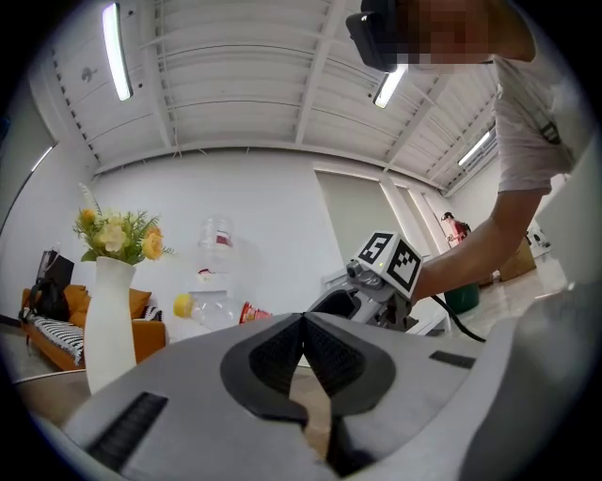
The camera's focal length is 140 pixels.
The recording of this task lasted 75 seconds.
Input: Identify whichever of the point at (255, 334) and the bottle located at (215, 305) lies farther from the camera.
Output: the bottle located at (215, 305)
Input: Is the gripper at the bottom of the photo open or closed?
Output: Closed
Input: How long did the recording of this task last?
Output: 75 seconds
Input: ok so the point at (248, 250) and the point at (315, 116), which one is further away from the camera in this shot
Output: the point at (315, 116)
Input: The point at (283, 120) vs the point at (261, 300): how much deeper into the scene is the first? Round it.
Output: 0.7 m
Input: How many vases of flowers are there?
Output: One
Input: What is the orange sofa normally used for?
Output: It is used for sitting on.
